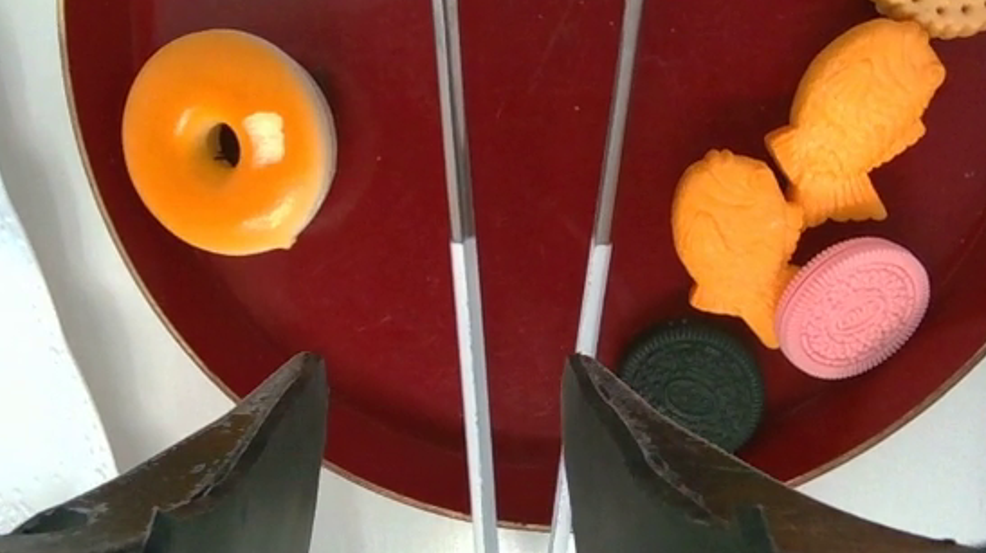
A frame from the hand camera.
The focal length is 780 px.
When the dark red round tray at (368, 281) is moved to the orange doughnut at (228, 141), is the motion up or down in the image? up
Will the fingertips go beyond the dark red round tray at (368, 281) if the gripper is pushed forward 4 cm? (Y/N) N
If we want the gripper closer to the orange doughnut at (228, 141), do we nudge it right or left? left
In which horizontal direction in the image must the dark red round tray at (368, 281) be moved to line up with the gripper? right
